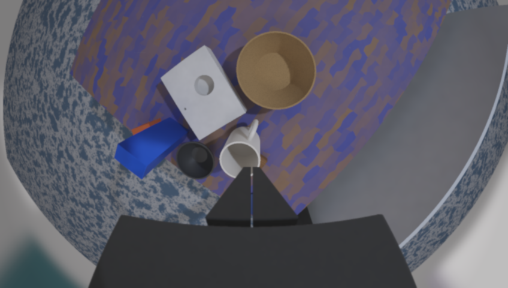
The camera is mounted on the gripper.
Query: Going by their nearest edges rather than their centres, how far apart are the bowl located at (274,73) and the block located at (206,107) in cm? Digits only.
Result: 2
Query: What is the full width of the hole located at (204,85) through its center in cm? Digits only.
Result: 5
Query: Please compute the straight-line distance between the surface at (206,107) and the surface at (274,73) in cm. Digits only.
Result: 17
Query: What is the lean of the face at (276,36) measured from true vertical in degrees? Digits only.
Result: 25
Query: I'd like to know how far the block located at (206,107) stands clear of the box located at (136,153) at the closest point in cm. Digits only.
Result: 3
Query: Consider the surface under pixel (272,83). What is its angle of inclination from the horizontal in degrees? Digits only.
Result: 0
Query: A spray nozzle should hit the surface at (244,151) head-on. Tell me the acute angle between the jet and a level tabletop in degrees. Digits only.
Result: 90
